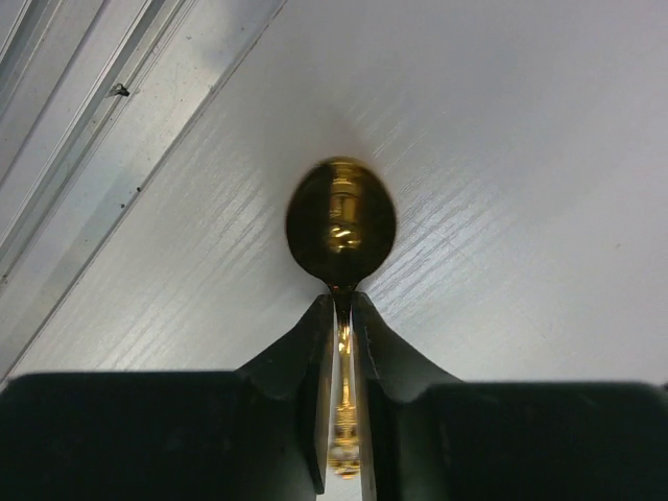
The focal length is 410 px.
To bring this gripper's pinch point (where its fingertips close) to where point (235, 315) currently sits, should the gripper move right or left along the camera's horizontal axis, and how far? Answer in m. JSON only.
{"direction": "left", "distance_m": 0.039}

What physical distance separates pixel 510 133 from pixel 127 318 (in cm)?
14.5

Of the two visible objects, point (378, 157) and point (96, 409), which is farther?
point (378, 157)

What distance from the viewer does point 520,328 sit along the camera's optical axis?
157 mm

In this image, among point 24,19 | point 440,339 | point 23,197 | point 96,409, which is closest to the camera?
point 96,409

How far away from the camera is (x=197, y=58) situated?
0.11 metres

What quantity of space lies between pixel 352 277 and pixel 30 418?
0.11m

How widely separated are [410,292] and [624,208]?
7.6cm

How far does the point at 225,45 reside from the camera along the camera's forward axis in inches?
4.27

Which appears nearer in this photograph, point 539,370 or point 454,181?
point 454,181

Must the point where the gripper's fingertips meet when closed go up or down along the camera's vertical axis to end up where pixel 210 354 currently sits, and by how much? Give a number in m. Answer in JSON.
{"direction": "down", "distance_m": 0.021}

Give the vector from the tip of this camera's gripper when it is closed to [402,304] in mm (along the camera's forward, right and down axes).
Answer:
(1, 22, 0)

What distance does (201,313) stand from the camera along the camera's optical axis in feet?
0.49

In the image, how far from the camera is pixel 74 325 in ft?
0.49

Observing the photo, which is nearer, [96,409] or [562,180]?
[96,409]

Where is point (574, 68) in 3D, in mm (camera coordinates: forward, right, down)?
(113, 66, -51)

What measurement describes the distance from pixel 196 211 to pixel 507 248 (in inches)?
4.13

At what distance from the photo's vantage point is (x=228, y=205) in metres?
0.13

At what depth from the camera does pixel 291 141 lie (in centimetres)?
12.1

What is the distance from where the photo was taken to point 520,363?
0.17 metres

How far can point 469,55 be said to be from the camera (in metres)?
0.11

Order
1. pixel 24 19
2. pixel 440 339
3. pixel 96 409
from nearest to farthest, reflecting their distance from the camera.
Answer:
pixel 96 409, pixel 24 19, pixel 440 339

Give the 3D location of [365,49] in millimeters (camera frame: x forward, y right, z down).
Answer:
(110, 7, -55)

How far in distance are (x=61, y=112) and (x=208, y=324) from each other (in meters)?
0.08

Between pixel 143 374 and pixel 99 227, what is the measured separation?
0.12 m

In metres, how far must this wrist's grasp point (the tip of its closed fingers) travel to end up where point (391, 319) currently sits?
0.02

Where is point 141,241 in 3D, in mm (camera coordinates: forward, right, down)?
(135, -66, -3)
